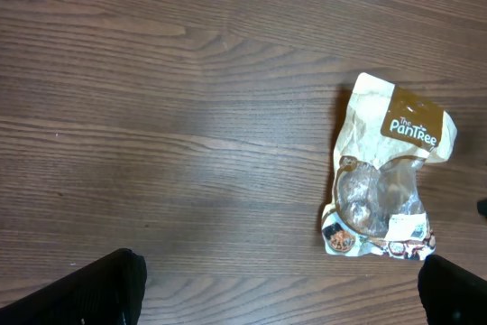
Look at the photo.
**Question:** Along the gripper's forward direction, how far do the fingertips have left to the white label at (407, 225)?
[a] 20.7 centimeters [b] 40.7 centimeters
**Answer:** a

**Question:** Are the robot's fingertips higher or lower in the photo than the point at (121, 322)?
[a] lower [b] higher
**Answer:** b

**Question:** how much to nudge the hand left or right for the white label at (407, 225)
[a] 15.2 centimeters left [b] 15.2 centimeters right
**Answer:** b

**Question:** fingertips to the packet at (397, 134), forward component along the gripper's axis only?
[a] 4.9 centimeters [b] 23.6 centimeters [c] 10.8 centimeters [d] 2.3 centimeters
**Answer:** b

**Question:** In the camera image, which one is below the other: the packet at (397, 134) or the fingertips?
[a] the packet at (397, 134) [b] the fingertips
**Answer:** b

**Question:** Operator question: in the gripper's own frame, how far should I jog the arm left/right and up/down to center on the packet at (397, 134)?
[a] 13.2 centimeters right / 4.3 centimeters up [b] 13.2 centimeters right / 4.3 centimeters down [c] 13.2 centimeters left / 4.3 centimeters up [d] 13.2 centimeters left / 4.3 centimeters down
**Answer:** b

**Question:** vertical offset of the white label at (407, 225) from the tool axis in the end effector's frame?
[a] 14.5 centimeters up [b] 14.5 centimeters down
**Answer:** b

